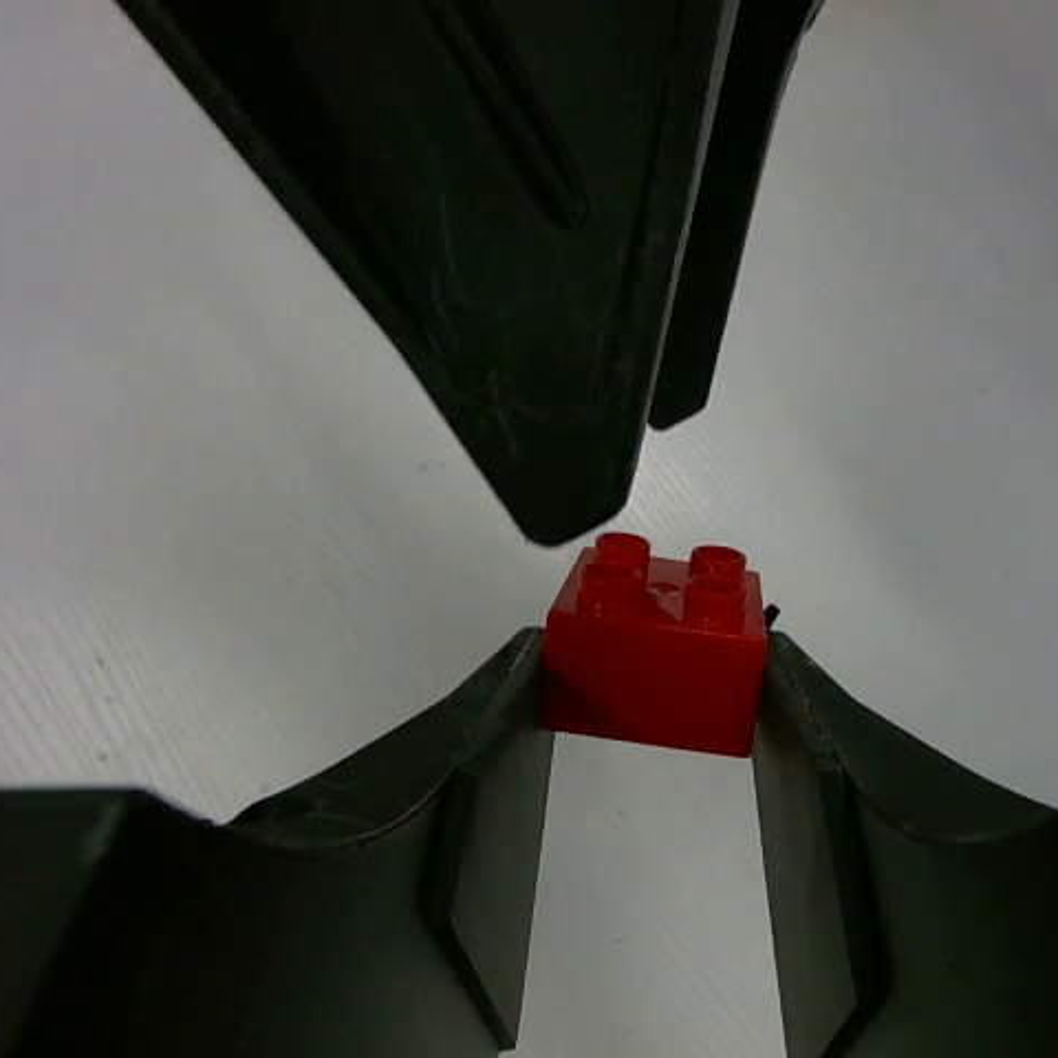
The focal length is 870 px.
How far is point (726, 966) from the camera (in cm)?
30.3
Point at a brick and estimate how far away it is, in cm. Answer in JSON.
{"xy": [657, 640], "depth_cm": 12.2}
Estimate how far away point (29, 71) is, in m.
0.401
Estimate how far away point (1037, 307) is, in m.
0.398
